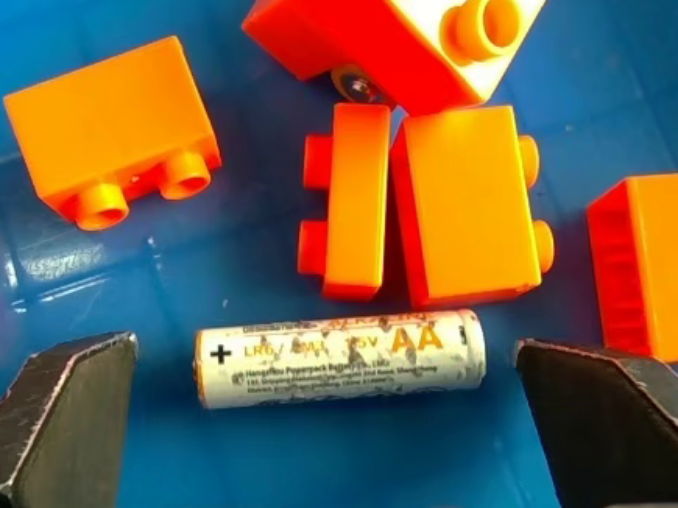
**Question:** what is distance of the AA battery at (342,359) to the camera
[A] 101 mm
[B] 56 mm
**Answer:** [A] 101 mm

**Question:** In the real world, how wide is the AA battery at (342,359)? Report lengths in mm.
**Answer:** 13 mm

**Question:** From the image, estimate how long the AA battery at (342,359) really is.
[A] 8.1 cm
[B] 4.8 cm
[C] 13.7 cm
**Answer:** [B] 4.8 cm

